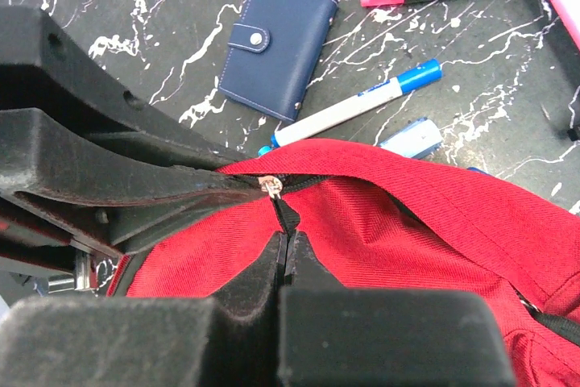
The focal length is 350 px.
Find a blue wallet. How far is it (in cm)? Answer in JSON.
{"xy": [279, 31], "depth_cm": 28.5}
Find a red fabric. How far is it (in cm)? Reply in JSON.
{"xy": [495, 239], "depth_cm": 17.5}
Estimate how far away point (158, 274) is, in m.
0.195
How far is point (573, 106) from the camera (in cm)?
24.2
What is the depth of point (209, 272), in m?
0.192
